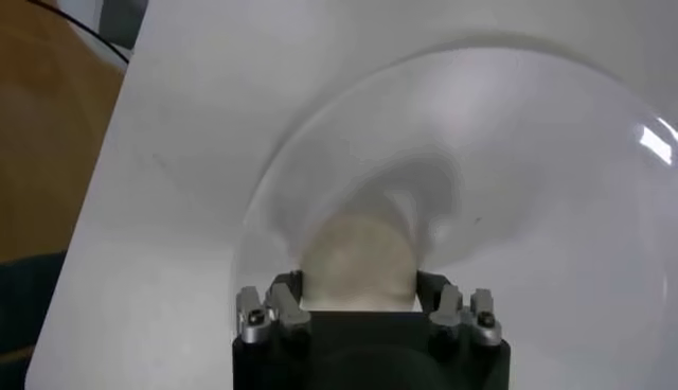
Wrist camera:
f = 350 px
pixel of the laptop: Not in frame
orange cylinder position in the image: Not in this picture
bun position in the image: (x=355, y=264)
